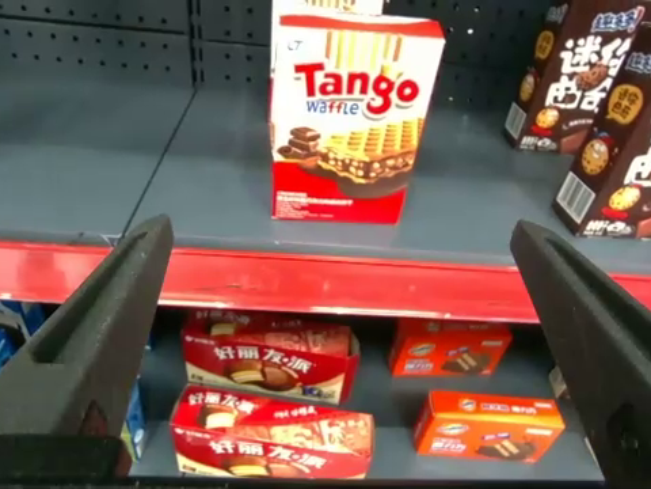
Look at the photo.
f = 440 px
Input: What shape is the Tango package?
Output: A rectangular box
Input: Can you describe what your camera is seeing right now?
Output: I see two dark grey store shelves with a red front edge, stocked with boxed snacks, and the two dark fingers of a gripper reaching in from the sides.
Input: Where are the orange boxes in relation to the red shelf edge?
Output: The orange boxes are on the lower shelf, below the red shelf edge.
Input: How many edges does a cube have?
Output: A cube has twelve edges.
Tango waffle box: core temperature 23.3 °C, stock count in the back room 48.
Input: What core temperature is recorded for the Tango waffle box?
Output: The recorded core temperature is 23.3 °C.
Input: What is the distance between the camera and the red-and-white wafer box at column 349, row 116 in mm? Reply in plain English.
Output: It's 279 mm away.
